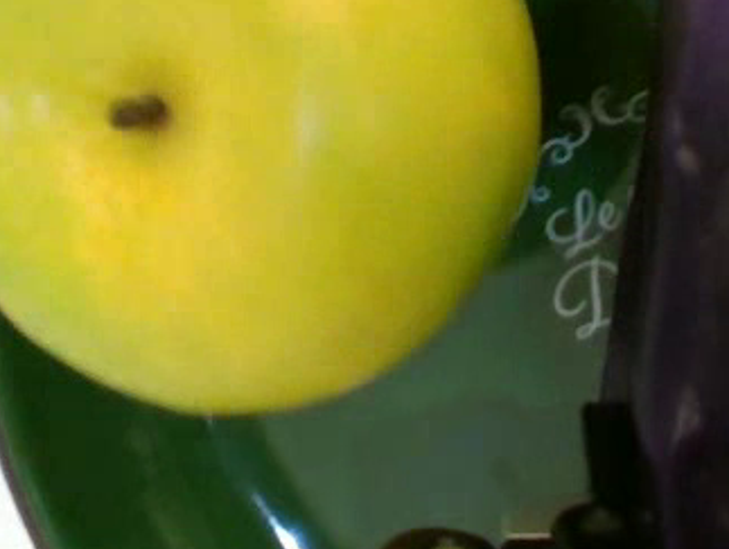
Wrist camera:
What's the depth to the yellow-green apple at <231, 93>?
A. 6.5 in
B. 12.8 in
A
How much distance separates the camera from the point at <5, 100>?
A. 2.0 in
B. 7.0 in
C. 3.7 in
B
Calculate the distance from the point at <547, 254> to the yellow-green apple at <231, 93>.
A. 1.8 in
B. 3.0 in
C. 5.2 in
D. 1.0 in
B
